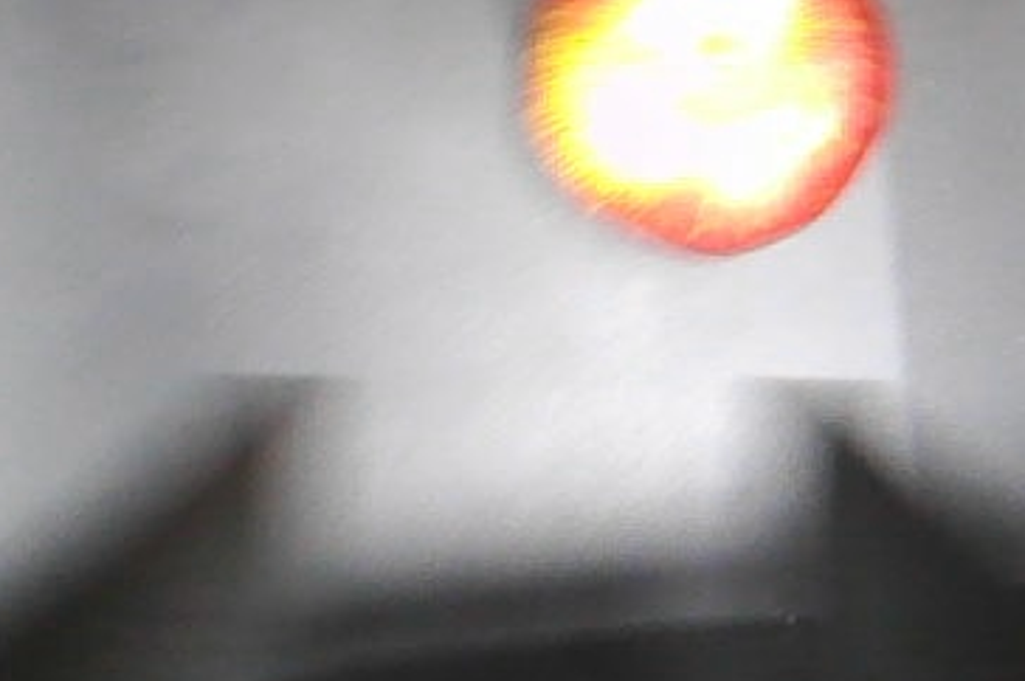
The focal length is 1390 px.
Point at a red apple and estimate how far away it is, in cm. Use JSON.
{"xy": [711, 63], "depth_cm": 26.0}
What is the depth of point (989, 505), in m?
0.34
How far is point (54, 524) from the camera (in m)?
0.34
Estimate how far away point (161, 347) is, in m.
0.34
